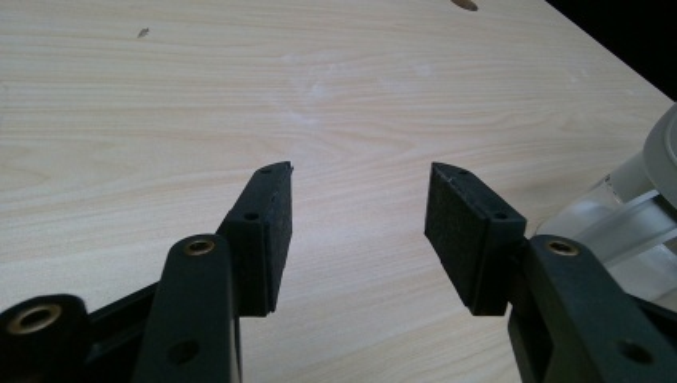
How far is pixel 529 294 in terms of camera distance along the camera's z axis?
0.242 ft

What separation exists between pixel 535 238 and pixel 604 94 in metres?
0.510

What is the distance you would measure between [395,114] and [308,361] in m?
0.214

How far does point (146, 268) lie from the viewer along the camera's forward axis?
17.2 centimetres

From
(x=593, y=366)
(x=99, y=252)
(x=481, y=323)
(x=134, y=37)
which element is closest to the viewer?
(x=593, y=366)

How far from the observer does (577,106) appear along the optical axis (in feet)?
1.363

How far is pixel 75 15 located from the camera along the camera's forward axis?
0.270 m

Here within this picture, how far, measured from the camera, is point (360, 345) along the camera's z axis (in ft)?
0.583

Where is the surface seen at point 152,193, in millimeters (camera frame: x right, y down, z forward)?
(-107, 1, 197)

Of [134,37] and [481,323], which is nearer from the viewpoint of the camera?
[481,323]

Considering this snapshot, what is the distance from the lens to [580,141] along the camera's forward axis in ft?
1.200

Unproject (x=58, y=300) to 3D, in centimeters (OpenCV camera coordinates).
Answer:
(-5.0, 2.0, 6.2)

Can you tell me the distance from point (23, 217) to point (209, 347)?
0.184m

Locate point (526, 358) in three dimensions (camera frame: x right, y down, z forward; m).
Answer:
(0.037, 0.033, 0.069)

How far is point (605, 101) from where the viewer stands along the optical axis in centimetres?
44.7

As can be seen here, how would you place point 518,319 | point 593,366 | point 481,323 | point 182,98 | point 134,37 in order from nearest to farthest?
point 593,366, point 518,319, point 481,323, point 182,98, point 134,37

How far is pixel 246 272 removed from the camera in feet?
0.268

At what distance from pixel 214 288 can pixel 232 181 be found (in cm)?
16.3

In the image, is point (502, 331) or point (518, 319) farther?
point (502, 331)

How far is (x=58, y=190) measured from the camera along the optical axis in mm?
184

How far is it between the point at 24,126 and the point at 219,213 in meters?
0.125

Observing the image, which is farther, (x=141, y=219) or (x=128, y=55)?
(x=128, y=55)

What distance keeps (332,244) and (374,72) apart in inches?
7.84
